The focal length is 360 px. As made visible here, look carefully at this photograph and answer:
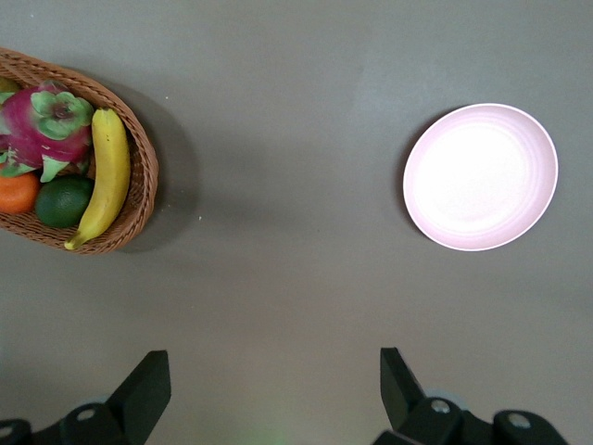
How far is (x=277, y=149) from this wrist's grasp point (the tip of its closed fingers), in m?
0.386

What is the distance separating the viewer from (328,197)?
20.59 inches

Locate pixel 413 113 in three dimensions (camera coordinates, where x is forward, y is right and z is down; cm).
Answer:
(48.1, 15.5, -14.9)

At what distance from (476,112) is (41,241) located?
0.630m

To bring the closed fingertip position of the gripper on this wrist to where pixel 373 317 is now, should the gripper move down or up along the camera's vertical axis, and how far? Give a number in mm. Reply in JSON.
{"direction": "down", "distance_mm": 88}

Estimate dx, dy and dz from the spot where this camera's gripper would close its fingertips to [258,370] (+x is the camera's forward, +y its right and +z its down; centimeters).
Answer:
(45.2, -5.8, 19.2)

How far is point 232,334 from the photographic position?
0.601m

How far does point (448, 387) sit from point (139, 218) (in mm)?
551

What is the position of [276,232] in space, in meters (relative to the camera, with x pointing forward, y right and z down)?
(0.545, -0.034, 0.012)

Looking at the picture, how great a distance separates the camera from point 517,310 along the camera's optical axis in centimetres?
54.0

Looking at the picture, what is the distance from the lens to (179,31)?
1.583 feet

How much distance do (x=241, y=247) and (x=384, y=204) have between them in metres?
0.227

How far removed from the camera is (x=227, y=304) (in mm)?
587

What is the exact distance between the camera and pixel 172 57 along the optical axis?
19.35 inches

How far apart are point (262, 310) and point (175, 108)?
33.4cm

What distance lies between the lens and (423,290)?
0.547 metres

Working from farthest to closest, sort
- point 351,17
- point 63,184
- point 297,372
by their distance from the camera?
1. point 297,372
2. point 63,184
3. point 351,17

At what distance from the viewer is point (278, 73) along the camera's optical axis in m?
0.484

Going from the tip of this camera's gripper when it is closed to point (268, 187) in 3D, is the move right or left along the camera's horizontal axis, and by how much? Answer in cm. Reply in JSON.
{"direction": "left", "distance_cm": 3.4}

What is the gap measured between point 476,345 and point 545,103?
0.365m

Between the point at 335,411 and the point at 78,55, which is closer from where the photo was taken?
the point at 78,55

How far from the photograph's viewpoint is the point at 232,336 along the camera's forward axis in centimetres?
60.3

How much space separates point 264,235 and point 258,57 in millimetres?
253

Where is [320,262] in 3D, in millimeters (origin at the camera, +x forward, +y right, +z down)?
(551, 33, 60)

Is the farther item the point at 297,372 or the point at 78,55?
the point at 297,372

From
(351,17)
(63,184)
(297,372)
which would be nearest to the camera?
(351,17)
